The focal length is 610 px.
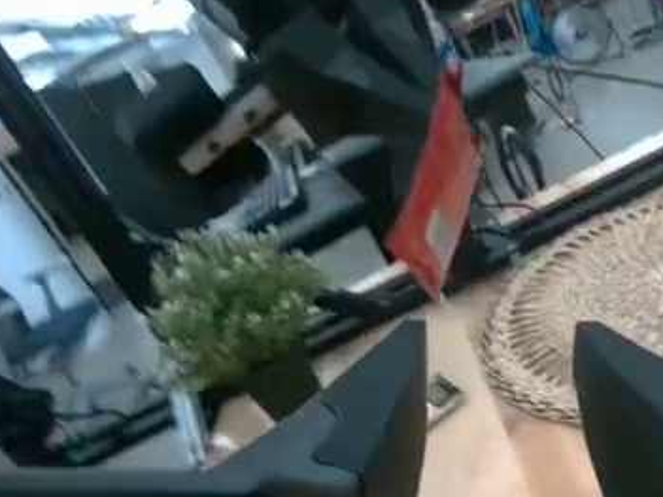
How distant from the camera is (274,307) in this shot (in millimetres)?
615

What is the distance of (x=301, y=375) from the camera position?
0.679m

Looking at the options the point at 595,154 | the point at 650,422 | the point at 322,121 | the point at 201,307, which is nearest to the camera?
the point at 650,422

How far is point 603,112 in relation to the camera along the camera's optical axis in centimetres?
375.8

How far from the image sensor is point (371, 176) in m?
1.171

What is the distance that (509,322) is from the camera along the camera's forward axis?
0.623 m

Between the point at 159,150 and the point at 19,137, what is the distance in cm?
53.4

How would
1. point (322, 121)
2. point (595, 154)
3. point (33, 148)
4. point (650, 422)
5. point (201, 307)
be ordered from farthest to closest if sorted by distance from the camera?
point (595, 154) > point (33, 148) > point (201, 307) > point (322, 121) > point (650, 422)

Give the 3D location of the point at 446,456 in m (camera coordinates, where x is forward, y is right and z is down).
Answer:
(0.503, 0.096, 0.172)

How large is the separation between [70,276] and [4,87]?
3.448 meters

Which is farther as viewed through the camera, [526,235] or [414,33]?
[526,235]

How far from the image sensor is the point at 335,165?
1.221 metres

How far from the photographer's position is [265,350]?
0.621 metres

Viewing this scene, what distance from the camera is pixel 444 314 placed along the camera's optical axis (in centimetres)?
71.4

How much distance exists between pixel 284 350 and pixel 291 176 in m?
0.820

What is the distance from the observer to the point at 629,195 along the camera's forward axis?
719 mm

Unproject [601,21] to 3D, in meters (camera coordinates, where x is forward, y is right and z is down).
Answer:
(4.776, 2.243, -1.899)

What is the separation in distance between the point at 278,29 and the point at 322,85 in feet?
0.105

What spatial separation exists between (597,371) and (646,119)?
3.708m

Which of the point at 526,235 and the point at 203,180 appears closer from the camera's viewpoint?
the point at 203,180

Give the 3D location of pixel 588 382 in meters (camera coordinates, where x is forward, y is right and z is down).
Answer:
(0.092, 0.040, 0.021)

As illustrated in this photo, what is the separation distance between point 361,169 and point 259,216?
8.70 inches

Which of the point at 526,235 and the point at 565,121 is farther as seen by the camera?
the point at 565,121
